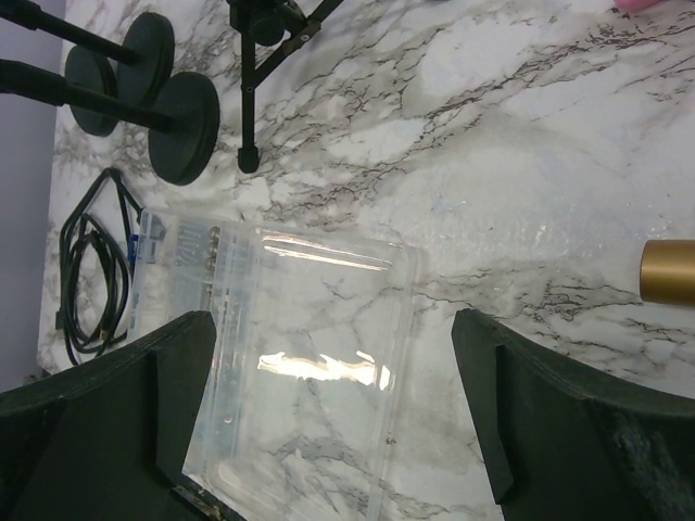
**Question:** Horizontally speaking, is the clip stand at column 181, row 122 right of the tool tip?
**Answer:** No.

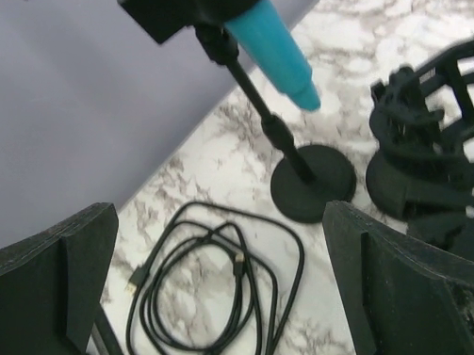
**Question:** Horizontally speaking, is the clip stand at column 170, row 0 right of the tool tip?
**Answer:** No.

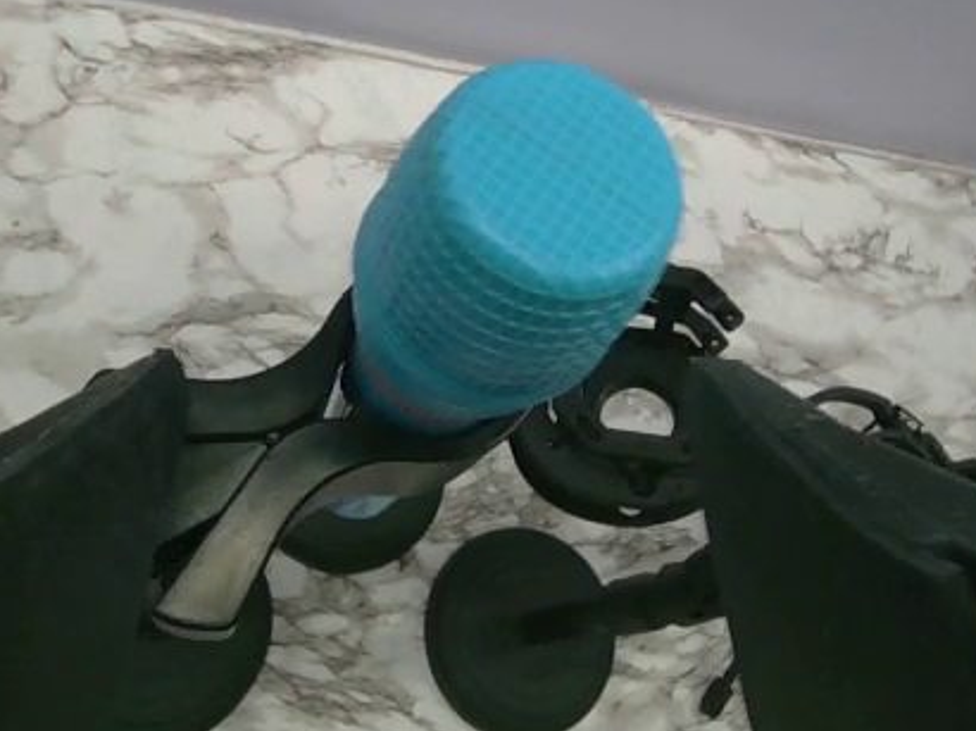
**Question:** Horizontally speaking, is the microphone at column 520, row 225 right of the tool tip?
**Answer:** Yes.

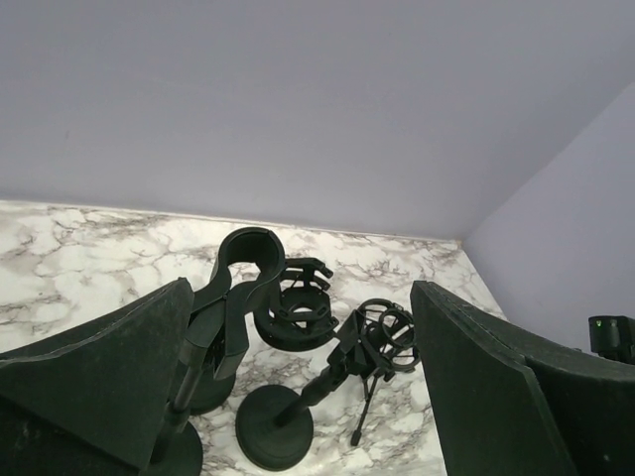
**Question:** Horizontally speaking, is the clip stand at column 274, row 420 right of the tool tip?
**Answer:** No.

